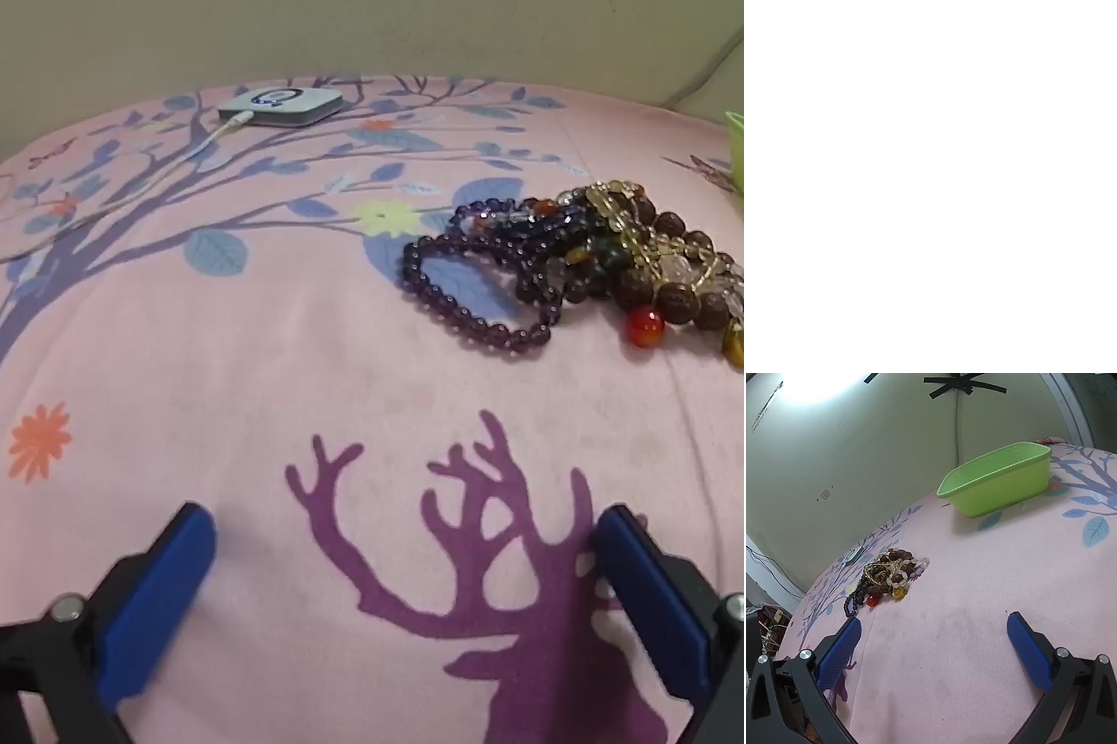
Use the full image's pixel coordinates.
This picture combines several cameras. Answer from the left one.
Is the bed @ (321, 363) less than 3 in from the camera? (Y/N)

N

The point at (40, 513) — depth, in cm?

11.5

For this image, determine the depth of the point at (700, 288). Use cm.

14.6

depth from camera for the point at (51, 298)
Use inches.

7.3

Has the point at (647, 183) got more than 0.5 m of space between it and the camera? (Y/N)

N

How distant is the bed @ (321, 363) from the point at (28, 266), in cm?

20.4

